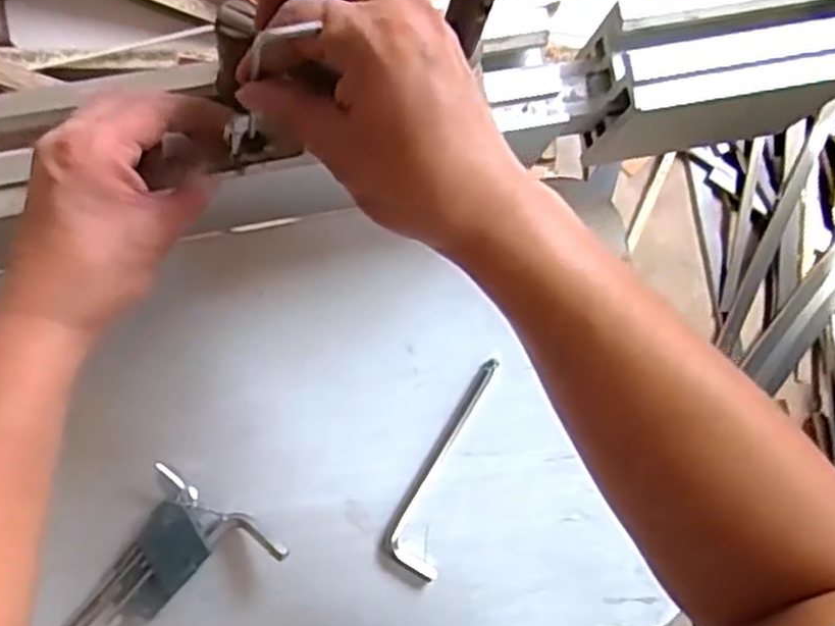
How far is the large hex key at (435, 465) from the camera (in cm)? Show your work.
Endpoints: (491, 358), (425, 584)
True size ≈ 16.2 cm
Size in the image = √((491 - 425)² + (584 - 358)²) = 235 px
Focal length ≈ 750 px
Distance from the camera = focal length × true size / size in the image = 750 × 16.2 / 235 = 51.7 cm
